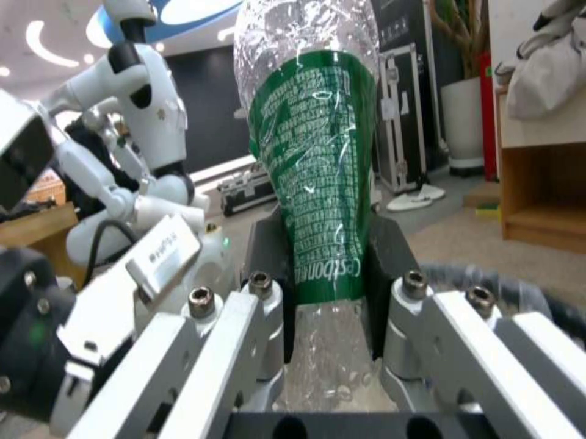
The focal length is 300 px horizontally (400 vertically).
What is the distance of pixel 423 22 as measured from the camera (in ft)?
6.653

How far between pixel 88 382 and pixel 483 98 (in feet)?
6.843

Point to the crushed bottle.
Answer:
[309,200]

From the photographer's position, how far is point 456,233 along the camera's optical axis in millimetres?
1299

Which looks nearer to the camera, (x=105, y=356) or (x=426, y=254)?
(x=105, y=356)

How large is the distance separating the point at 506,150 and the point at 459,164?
97.5 cm

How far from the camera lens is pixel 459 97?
1.909 metres

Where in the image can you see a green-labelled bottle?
(314, 183)

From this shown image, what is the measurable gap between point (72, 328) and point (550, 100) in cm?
117.4

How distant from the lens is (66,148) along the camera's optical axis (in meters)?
1.012

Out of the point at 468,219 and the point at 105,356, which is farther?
the point at 468,219

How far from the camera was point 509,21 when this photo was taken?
1110 millimetres

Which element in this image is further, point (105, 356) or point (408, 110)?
point (408, 110)

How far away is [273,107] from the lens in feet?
0.340

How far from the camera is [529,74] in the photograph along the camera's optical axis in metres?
0.915

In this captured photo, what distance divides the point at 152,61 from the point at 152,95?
10.3cm

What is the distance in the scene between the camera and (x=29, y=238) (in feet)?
4.193

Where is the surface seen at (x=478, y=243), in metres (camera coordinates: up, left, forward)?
(-0.075, -0.723, 1.165)

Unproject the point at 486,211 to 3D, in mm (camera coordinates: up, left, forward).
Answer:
(24, -892, 1378)
